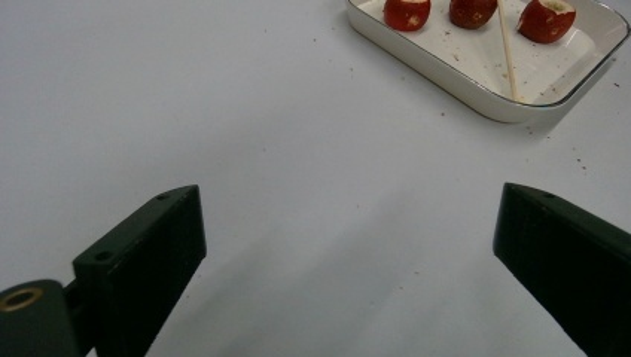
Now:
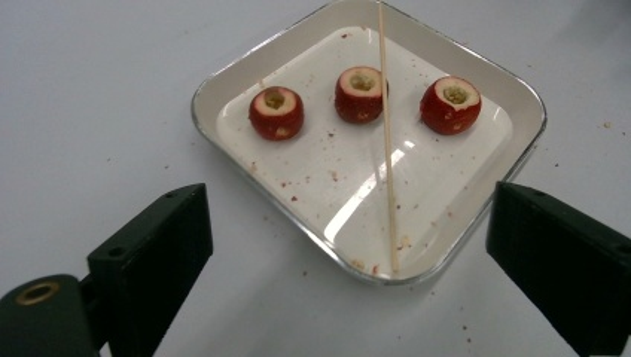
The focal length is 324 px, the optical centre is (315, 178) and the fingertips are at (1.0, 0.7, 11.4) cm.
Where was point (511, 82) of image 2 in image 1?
[594, 7]
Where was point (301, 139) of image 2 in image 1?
[424, 33]
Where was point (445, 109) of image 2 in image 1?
[547, 14]
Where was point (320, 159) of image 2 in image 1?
[442, 46]
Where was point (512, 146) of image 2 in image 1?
[597, 54]
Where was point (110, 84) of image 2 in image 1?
out of view
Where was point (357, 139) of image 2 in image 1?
[470, 37]
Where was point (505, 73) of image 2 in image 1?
[590, 0]
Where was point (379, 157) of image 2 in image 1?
[489, 50]
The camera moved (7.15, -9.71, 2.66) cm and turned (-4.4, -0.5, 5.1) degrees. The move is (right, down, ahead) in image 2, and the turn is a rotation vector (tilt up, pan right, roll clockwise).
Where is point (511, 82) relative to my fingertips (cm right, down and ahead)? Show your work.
Same point in image 1: (594, 7)
Lens distortion: small
Without the rotation = (594, 7) rotated by (4.4, 0.5, -5.1) degrees = (594, -54)
Parallax in y = -54 - 82 = -136 px
Pixels from centre = -54 - 178 = -232 px
Depth = (focal length * move down - pixels from centre * move ahead) / parallax = (324 * (-9.71) - (-232) * 2.66) / (-136) = (-3146.04 - (-617.12)) / (-136) = -2528.92 / (-136) = 18.6 cm
Right of the camera = (x - centre x) * depth / focal length = (511 - 315) * 18.6 / 324 = 11.3 cm
Down from the camera = (y - centre y) * depth / focal length = (82 - 178) * 18.6 / 324 = -5.5 cm
From the fingertips = (right, down, depth) - fingertips = (11.3, -5.5, 18.6) - (1.0, 0.7, 11.4) = (10.3, -6.2, 7.2) cm
Between the fingers? no
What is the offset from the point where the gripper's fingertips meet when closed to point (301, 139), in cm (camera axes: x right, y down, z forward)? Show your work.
Same point in image 1: (424, 33)
Lens distortion: small
Without the rotation = (424, 33) rotated by (4.4, 0.5, -5.1) degrees = (417, -8)
Parallax in y = -8 - 139 = -147 px
Pixels from centre = -8 - 178 = -186 px
Depth = (focal length * move down - pixels from centre * move ahead) / parallax = (324 * (-9.71) - (-186) * 2.66) / (-147) = (-3146.04 - (-494.76)) / (-147) = -2651.28 / (-147) = 18.0 cm
Right of the camera = (x - centre x) * depth / focal length = (301 - 315) * 18.0 / 324 = -0.8 cm
Down from the camera = (y - centre y) * depth / focal length = (139 - 178) * 18.0 / 324 = -2.2 cm
From the fingertips = (right, down, depth) - fingertips = (-0.8, -2.2, 18.0) - (1.0, 0.7, 11.4) = (-1.8, -2.9, 6.6) cm
Between the fingers? no
